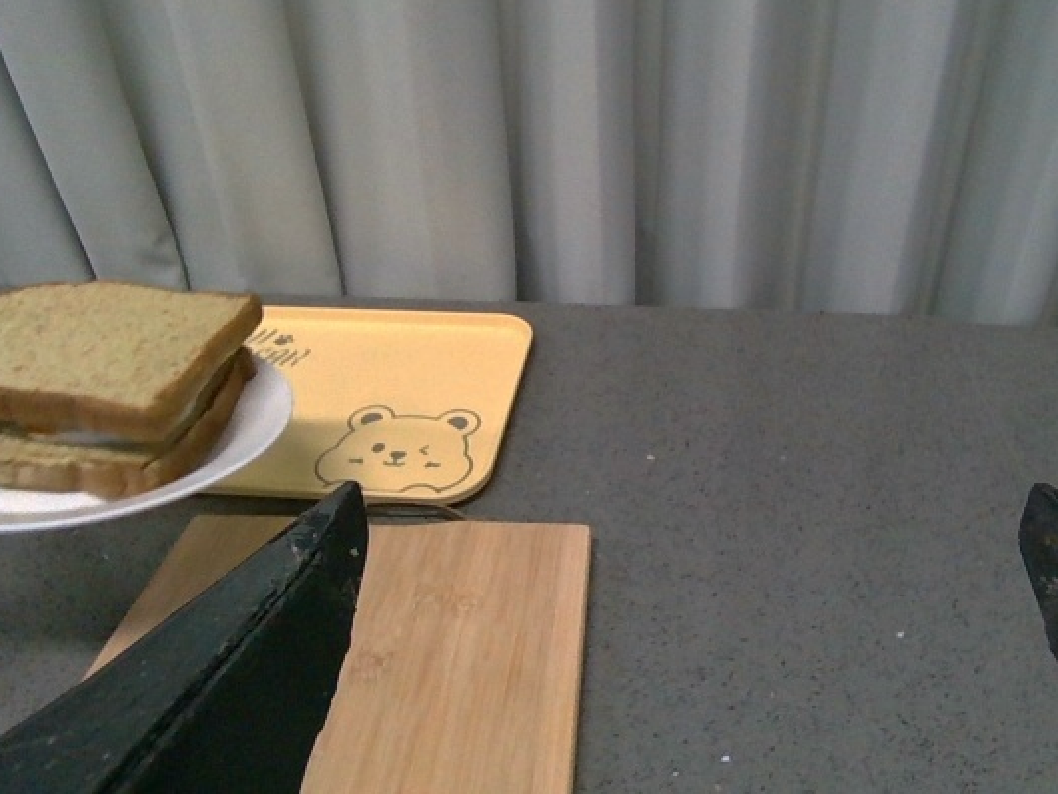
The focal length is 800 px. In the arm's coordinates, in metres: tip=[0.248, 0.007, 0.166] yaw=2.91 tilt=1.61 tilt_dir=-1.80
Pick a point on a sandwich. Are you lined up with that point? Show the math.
Sandwich: pixel (106, 384)
Going straight down, the gripper lands: below the picture
Error right in the picture ≈ -0.250 m
Error up in the picture ≈ 0.236 m
Picture right, in the arm's axes = (cos(yaw), sin(yaw)) = (cos(2.91), sin(2.91)) = (-0.973, 0.230)
Picture up, in the arm's axes = (-sin(yaw), cos(yaw)) = (-0.230, -0.973)
Move = error right × picture right + error up × picture up = -0.250 × (-0.973, 0.230) + 0.236 × (-0.230, -0.973) = (0.189, -0.287) m
New position = tip + move = (0.248, 0.007) + (0.189, -0.287) = (0.437, -0.280) m
Distance to move = √(0.189² + (-0.287)²) = 0.344 m
Lined up (within 0.02 m)? 0.344 ≥ 0.02, so no
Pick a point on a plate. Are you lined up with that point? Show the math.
Plate: pixel (262, 413)
Going straight down, the gripper lands: below the picture
Error right in the picture ≈ -0.200 m
Error up in the picture ≈ 0.272 m
Picture right, in the arm's axes = (cos(yaw), sin(yaw)) = (cos(2.91), sin(2.91)) = (-0.973, 0.230)
Picture up, in the arm's axes = (-sin(yaw), cos(yaw)) = (-0.230, -0.973)
Move = error right × picture right + error up × picture up = -0.200 × (-0.973, 0.230) + 0.272 × (-0.230, -0.973) = (0.132, -0.311) m
New position = tip + move = (0.248, 0.007) + (0.132, -0.311) = (0.380, -0.304) m
Distance to move = √(0.132² + (-0.311)²) = 0.338 m
Lined up (within 0.02 m)? 0.338 ≥ 0.02, so no
